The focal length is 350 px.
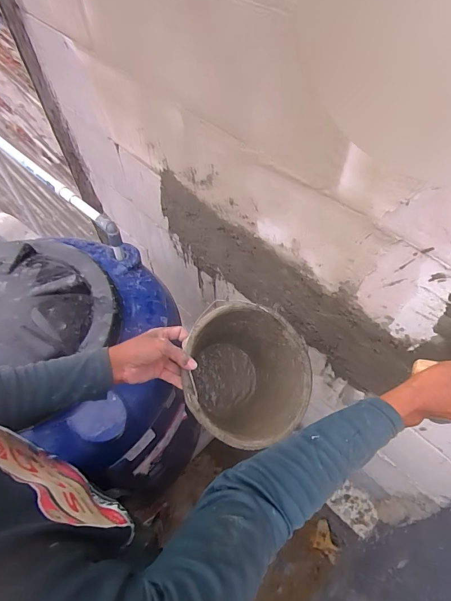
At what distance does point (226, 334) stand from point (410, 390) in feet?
1.31

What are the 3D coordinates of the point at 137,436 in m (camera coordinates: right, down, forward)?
(-0.180, 0.282, 0.729)

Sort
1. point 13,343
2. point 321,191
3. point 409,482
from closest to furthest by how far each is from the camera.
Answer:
point 321,191, point 13,343, point 409,482

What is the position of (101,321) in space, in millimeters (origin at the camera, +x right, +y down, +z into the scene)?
(-247, 44, 731)

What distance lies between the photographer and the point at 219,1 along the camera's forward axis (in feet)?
1.61

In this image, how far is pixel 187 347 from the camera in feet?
1.97

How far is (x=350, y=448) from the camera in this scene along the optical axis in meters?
0.40

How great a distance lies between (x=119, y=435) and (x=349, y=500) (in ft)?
2.83

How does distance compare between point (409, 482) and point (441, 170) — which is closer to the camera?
point (441, 170)

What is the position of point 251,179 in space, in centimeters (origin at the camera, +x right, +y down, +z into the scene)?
(4.8, -21.0, 63.4)

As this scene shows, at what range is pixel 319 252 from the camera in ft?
2.00

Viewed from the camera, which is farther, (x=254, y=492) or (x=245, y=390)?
(x=245, y=390)

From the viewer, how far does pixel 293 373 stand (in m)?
0.69

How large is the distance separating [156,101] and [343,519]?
1301 mm

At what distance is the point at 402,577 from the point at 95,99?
4.290 feet

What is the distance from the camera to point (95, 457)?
705 millimetres

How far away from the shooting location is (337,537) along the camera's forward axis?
122.7 cm

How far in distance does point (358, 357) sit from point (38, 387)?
56.0cm

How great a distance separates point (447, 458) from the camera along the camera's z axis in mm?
672

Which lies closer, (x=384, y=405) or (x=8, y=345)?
(x=384, y=405)

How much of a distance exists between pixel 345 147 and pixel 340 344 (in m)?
0.39

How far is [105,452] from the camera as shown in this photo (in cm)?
71.0

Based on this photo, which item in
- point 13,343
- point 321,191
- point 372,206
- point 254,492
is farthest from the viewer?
point 13,343
